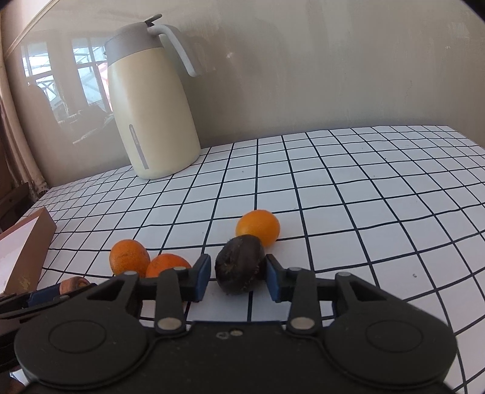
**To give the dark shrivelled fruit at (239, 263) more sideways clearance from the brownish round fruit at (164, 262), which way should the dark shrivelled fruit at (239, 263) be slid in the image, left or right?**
Right.

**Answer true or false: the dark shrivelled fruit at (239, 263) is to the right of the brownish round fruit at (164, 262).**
True.

